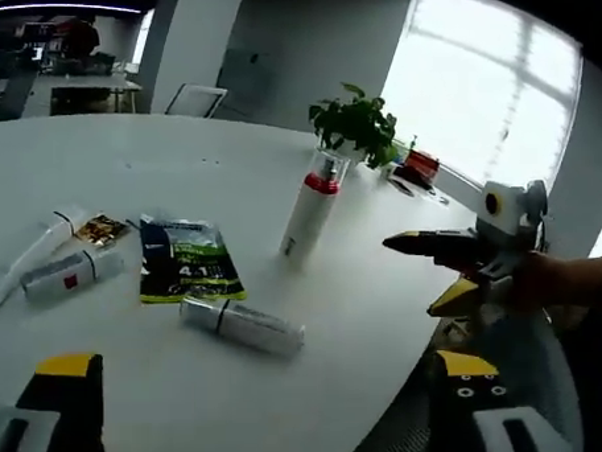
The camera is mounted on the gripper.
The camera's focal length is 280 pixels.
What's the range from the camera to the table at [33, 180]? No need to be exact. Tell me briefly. 32 centimetres or so.
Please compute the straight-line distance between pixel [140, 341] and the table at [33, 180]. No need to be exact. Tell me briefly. Approximately 40 centimetres.
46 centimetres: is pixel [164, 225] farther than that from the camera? No
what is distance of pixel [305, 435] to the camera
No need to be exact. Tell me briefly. Approximately 19 centimetres.
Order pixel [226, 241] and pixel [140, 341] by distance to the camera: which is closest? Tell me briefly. Pixel [140, 341], by the look of it.
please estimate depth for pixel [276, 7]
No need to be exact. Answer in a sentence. I'd estimate 278 centimetres.
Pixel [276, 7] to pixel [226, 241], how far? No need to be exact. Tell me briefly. Roughly 372 centimetres.
